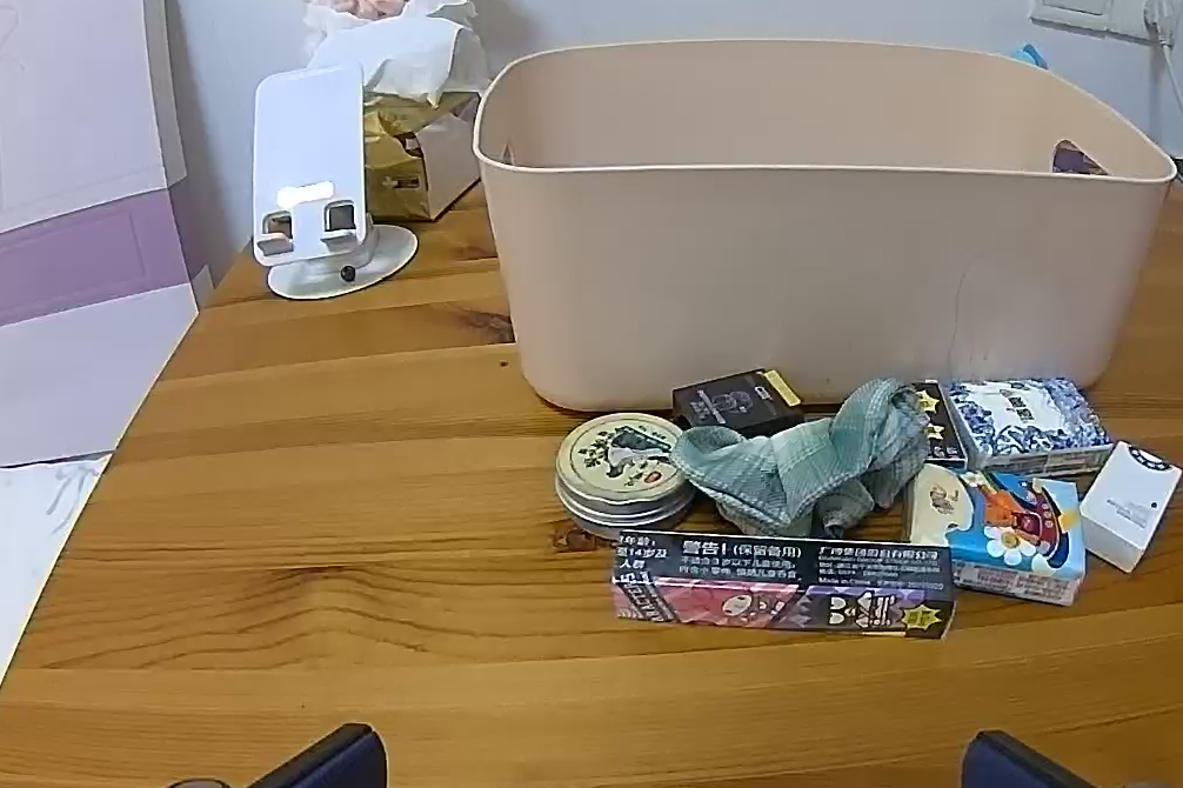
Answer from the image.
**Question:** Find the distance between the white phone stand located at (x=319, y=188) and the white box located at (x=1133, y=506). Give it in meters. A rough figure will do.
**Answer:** 0.43 meters.

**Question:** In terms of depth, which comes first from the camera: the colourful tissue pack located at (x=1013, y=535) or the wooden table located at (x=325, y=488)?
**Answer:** The colourful tissue pack.

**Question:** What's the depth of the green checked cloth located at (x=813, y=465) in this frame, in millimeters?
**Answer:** 270 millimeters.

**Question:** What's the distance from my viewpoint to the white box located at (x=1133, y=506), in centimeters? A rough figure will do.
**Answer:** 31 centimeters.

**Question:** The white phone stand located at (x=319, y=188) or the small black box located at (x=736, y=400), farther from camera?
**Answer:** The white phone stand.

